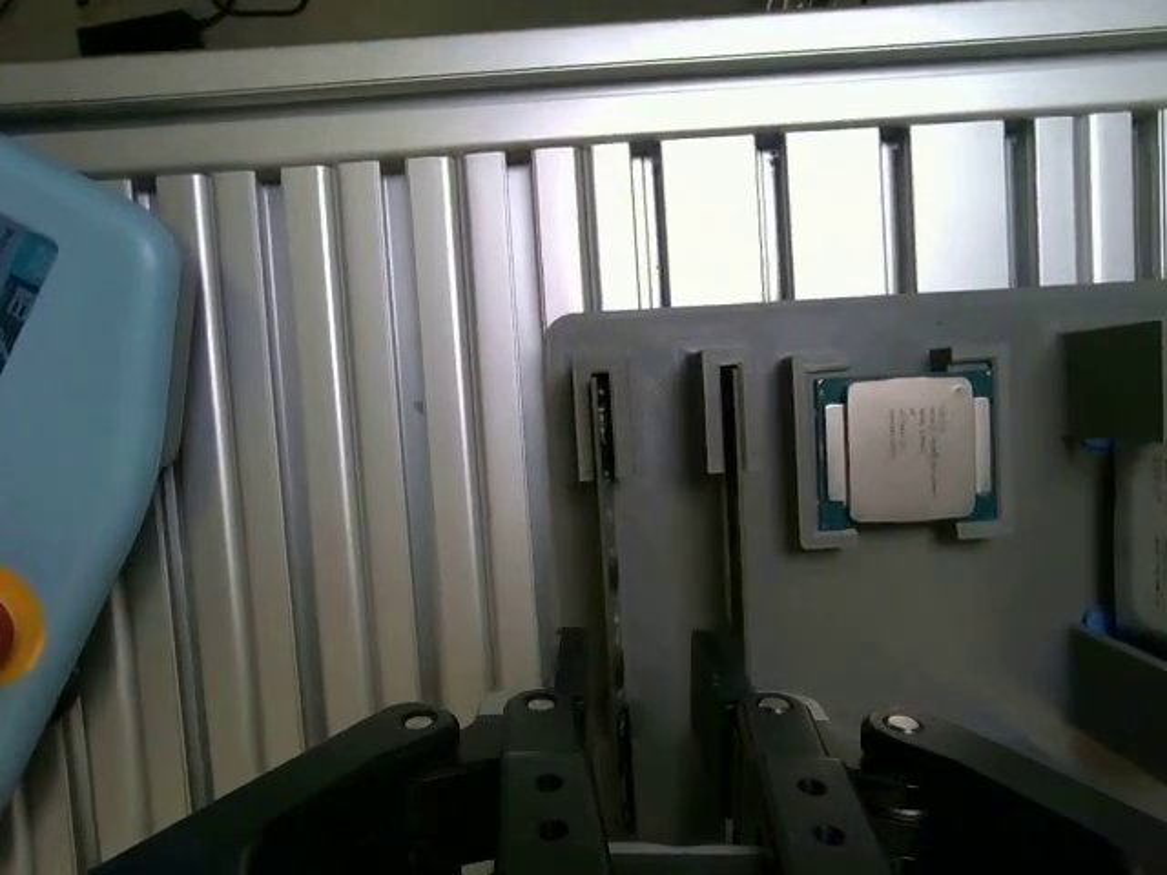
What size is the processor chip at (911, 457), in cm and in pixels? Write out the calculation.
Actual span ≈ 4.2 cm
Edge pixels: (910, 378), (912, 520)
Apparent span = sqrt((912 - 910)^2 + (520 - 378)^2) = 142 px
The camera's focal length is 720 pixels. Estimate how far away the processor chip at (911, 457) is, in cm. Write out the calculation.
Distance = focal length * actual span / apparent span = 720 * 4.2 / 142 = 21.3 cm
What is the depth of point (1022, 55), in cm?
23.1
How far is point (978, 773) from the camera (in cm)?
8.9
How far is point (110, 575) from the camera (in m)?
0.204
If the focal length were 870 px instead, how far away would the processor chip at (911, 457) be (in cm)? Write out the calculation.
Distance = focal length * actual span / apparent span = 870 * 4.2 / 142 = 25.7 cm
